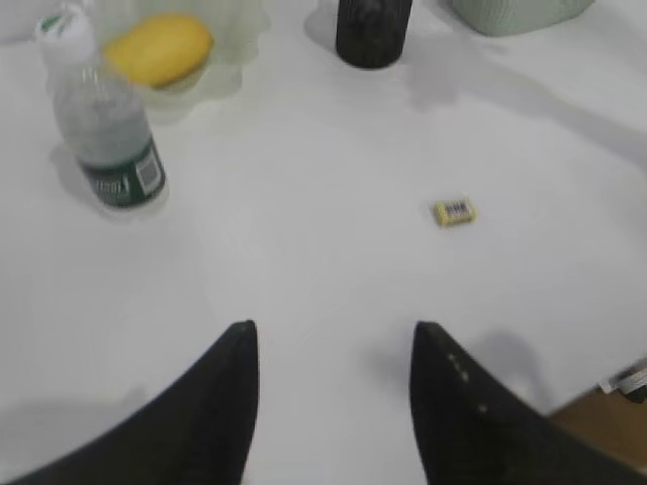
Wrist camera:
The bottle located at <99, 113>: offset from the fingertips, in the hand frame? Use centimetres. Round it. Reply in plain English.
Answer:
Approximately 16 centimeters to the left, 2 centimeters up and 24 centimeters forward.
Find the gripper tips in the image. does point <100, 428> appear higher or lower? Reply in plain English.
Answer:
In the image, point <100, 428> appears lower than the gripper tips.
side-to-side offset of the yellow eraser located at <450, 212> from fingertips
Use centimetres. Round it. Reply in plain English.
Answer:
11 centimeters to the right to line up with the yellow eraser located at <450, 212>.
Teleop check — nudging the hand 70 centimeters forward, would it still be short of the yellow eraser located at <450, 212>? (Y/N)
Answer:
N
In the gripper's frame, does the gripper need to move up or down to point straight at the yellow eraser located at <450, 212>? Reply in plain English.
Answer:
For pointing at the yellow eraser located at <450, 212>, the required vertical shift in the gripper frame is down.
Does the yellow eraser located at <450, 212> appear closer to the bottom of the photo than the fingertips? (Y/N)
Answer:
N.
